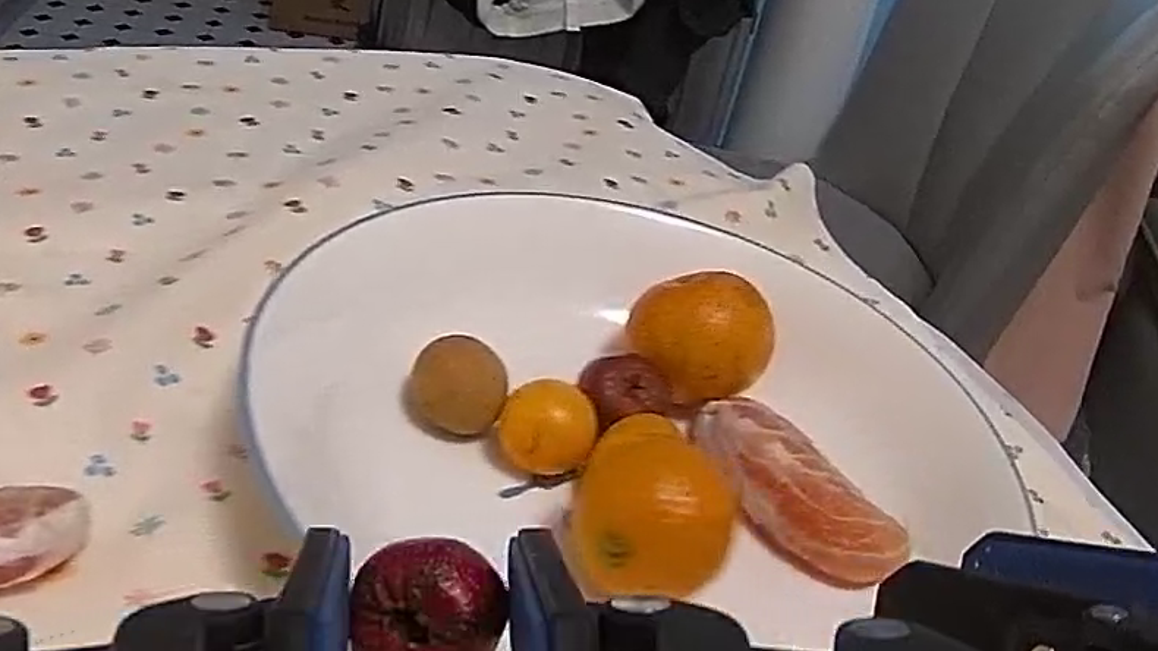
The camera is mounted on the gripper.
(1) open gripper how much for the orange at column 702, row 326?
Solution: about 3.6 cm
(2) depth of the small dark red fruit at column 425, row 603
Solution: about 13.4 cm
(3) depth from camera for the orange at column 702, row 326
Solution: about 29.8 cm
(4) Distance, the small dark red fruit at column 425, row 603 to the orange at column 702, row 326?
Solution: about 18.3 cm
